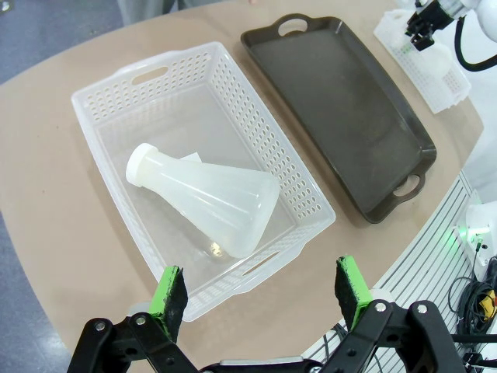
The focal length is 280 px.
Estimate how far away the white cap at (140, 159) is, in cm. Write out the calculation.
Real size: about 5.0 cm
Edges: (130, 182), (148, 143)
Size in the image = sqrt((148 - 130)^2 + (182 - 143)^2) = 43 px
Depth = focal length * real size / size in the image = 280 * 5.0 / 43 = 32.6 cm
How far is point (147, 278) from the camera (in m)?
0.32
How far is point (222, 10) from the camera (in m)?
0.47
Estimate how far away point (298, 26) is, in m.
0.51
